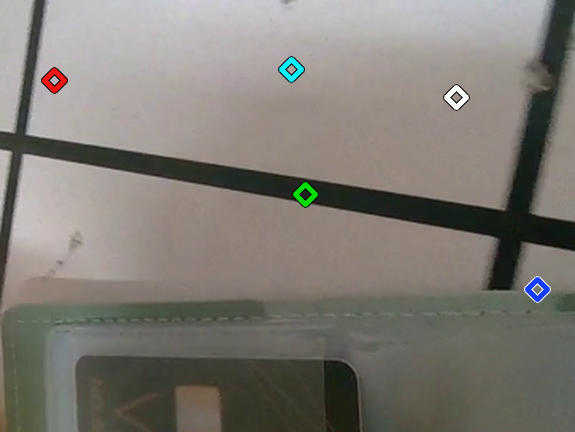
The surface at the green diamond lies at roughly 4.2 inches from the camera.
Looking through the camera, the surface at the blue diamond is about 3.6 inches away.
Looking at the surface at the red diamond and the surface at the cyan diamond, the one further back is the surface at the red diamond.
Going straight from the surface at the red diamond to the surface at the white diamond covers 3.2 inches.
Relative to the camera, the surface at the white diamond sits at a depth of 3.8 inches.
